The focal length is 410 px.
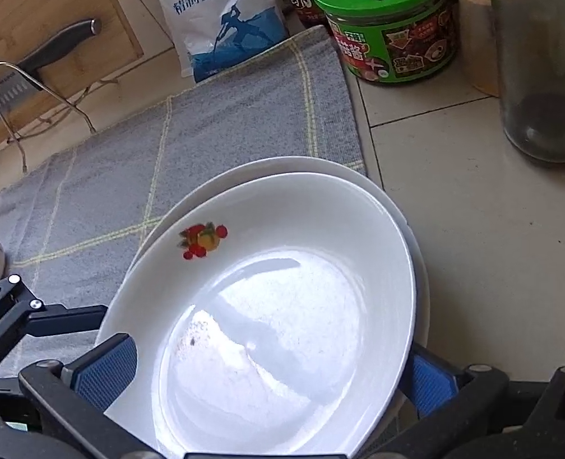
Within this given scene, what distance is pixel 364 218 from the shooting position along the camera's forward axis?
6.23 inches

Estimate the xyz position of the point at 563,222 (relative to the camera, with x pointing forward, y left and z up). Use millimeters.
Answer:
(192, -153, 5)

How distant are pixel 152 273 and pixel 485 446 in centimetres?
17.2

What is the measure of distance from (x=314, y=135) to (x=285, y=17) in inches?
6.61

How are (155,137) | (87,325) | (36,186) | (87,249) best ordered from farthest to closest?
1. (36,186)
2. (155,137)
3. (87,249)
4. (87,325)

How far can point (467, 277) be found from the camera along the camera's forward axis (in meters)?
0.20

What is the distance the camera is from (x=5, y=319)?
0.650ft

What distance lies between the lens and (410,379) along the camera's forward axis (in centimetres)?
10.7

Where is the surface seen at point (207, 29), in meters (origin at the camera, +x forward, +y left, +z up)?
(0.359, 0.069, 0.188)

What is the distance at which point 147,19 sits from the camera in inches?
17.73

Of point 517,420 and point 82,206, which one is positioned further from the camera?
point 82,206

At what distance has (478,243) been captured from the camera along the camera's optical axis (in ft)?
0.68

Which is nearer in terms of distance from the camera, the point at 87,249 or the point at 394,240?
the point at 394,240

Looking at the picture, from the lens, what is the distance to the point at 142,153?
1.231 ft

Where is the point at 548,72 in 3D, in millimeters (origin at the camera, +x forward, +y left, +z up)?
(162, -128, 76)

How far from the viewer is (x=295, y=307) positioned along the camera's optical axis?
0.529 ft

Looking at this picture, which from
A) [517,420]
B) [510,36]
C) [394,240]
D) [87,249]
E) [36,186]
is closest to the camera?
[517,420]

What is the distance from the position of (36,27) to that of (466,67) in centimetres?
43.3

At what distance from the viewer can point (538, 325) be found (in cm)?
17.2

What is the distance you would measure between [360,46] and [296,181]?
14.7cm

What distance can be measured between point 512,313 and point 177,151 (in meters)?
0.29

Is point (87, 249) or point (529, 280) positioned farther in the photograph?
point (87, 249)

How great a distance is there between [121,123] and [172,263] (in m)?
0.29
